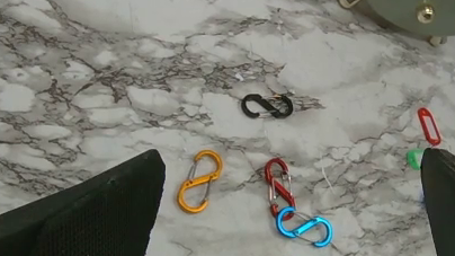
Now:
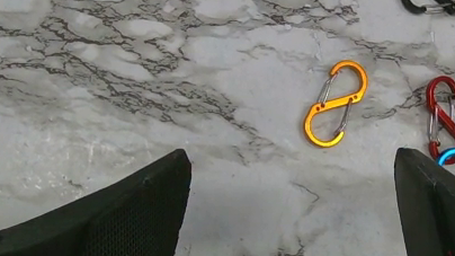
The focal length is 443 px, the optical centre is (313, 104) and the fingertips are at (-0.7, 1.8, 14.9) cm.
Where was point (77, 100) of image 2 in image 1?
out of view
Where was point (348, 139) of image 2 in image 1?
[211, 206]
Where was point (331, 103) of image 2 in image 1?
[197, 181]
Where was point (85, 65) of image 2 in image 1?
out of view
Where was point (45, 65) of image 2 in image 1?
out of view
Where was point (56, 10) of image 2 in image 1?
out of view
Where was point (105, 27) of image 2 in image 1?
[15, 131]
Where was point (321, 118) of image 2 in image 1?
[190, 192]
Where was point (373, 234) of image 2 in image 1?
out of view
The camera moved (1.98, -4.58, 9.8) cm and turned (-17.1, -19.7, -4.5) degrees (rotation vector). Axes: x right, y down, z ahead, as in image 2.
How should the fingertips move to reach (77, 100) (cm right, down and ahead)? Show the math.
Same point in image 1: out of view, so can't triangulate
Depth by eye ≈ 20.7 cm
Right of the camera ≈ -11.2 cm
Down from the camera ≈ -0.2 cm
Offset = (right, down, depth) − fingertips = (-11.2, -0.2, 20.7) − (-0.7, 1.8, 14.9) = (-10.5, -2.0, 5.8) cm
Would the fingertips close on that exact spot? no
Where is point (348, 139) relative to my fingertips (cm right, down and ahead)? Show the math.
Same point in image 1: (211, 206)
Lens distortion: small
With the camera's turn undone = (211, 206) rotated by (17.1, 19.7, 4.5) degrees = (365, 68)
Disparity in y = 68 − 139 = -71 px
Pixels from centre = 68 − 104 = -36 px
Depth = (focal length × move down − pixels from centre × move ahead) ÷ disparity = (443 × (-4.58) − (-36) × 9.8) ÷ (-71) = (-2028.94 − (-352.8)) ÷ (-71) = -1676.14 ÷ (-71) = 23.6 cm
Right of the camera = (x − centre x) × depth ÷ focal length = (348 − 313) × 23.6 ÷ 443 = 1.9 cm
Down from the camera = (y − centre y) × depth ÷ focal length = (139 − 104) × 23.6 ÷ 443 = 1.9 cm
Offset = (right, down, depth) − fingertips = (1.9, 1.9, 23.6) − (-0.7, 1.8, 14.9) = (2.6, 0.1, 8.7) cm
Would the fingertips close on that exact spot? no
